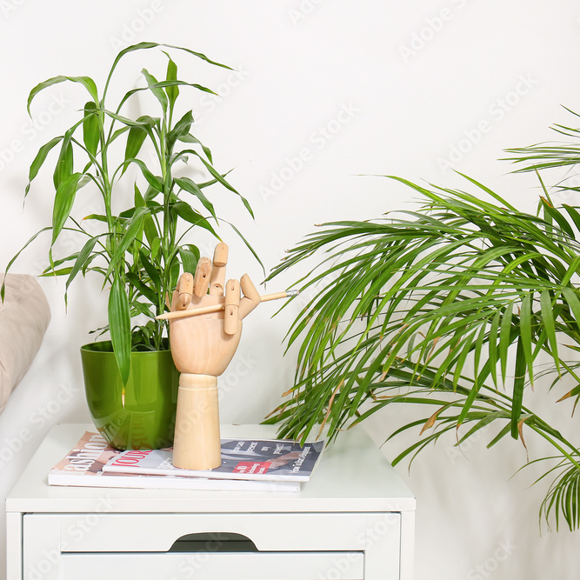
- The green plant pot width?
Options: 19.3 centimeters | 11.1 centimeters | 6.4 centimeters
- 11.1 centimeters
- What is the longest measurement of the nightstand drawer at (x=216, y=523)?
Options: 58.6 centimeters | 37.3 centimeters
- 37.3 centimeters
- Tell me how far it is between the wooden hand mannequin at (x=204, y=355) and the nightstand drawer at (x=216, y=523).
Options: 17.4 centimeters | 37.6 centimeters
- 17.4 centimeters
